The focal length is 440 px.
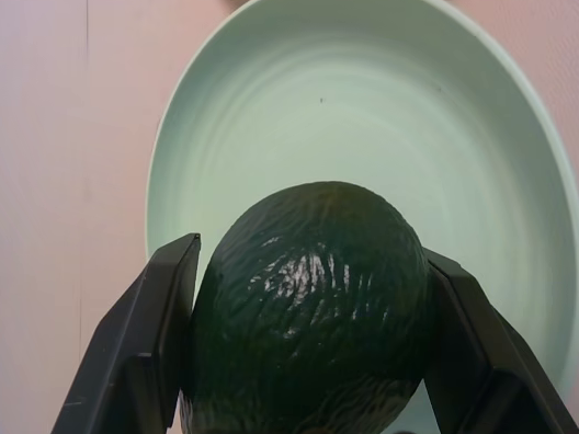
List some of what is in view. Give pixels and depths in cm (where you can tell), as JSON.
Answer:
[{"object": "avocado", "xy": [307, 299], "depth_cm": 8.3}, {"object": "mint green plate", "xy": [484, 152]}]

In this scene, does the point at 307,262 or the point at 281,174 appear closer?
the point at 307,262

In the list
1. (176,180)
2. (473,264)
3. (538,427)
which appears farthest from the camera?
(176,180)

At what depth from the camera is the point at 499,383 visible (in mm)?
81

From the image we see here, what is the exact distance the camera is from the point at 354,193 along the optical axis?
0.104 meters

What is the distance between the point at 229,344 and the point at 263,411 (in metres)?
0.014

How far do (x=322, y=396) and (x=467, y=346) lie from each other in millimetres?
31

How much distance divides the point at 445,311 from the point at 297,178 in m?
0.118

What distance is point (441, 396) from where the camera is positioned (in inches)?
3.75

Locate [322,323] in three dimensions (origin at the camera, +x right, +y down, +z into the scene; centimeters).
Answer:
(0.6, 2.0, 8.2)

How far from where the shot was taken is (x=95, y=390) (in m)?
0.070

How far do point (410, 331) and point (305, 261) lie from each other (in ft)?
0.086

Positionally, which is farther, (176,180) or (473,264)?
(176,180)

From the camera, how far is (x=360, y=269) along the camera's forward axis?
0.287ft

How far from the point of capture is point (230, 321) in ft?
0.278

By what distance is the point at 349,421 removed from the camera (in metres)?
0.085

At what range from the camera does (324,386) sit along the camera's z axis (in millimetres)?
81

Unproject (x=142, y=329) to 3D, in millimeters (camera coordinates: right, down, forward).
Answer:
(-29, 22, 82)
